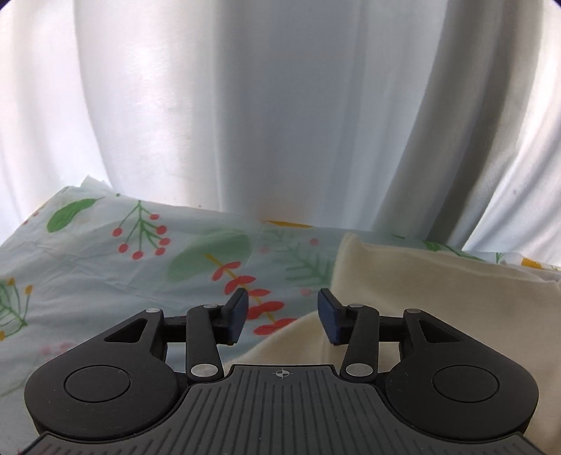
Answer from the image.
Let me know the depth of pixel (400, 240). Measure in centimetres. ~28.4 centimetres.
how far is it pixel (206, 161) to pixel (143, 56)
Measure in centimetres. ~15.2 centimetres.
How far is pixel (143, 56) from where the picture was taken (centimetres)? ~21.6 centimetres.
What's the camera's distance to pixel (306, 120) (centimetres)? ~23.7 centimetres.
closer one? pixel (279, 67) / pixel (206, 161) Pixel (279, 67).
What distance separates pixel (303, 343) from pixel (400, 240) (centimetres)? ~17.7 centimetres.
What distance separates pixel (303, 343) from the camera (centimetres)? ~18.0 centimetres.
